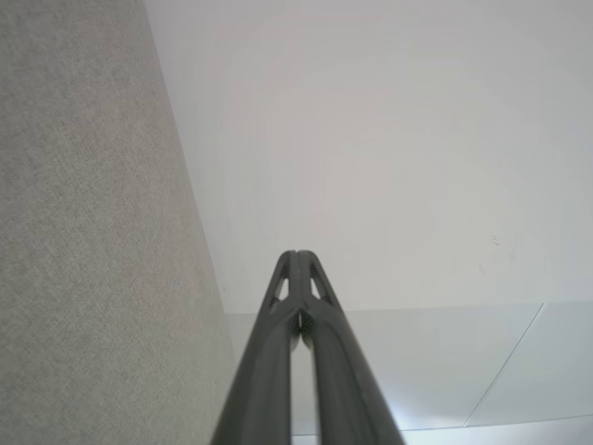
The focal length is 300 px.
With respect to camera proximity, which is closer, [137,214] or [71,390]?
[71,390]

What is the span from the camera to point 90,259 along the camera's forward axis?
0.199 meters

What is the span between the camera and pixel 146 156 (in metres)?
0.278

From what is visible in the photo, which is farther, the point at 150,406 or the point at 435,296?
the point at 435,296

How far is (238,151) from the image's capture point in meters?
0.545

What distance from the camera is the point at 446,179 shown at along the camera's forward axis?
21.46 inches

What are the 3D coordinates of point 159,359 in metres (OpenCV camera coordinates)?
(-0.131, 0.129, 0.287)

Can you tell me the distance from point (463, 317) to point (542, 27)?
64.4 cm

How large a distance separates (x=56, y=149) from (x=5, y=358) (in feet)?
0.372

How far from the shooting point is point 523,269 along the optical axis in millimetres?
666

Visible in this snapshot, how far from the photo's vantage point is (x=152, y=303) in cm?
27.7

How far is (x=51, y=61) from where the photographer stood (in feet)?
0.557

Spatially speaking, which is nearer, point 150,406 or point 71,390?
point 71,390

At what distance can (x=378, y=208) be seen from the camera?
59.5 centimetres

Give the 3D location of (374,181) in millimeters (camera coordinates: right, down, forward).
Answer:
(142, -78, 562)

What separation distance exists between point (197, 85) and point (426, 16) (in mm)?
362

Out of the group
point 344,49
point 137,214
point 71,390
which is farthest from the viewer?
point 344,49

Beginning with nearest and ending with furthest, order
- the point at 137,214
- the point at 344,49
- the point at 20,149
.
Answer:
the point at 20,149 < the point at 137,214 < the point at 344,49

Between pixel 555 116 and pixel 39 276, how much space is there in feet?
2.223

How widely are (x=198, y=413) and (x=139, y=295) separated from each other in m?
0.234

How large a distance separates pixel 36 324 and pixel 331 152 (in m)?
0.467

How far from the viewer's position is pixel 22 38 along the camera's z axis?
0.150 meters

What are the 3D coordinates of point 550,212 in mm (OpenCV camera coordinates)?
(496, -19, 580)
